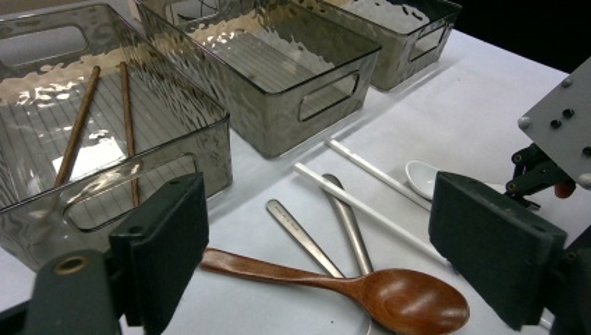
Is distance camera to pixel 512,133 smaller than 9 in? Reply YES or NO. NO
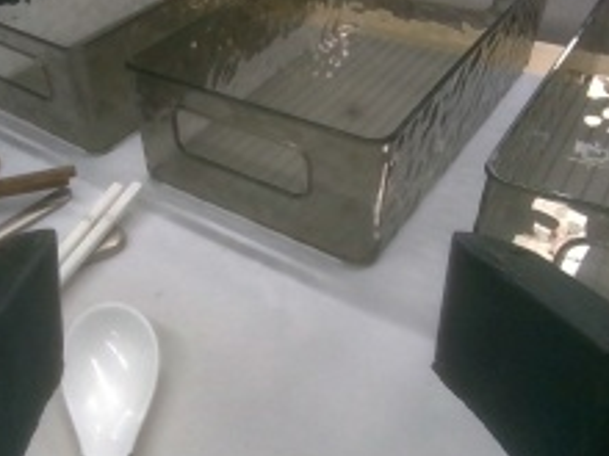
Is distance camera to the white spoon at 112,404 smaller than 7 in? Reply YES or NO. NO
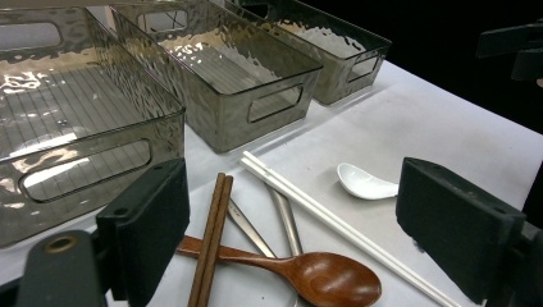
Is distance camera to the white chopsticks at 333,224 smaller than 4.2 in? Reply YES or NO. NO
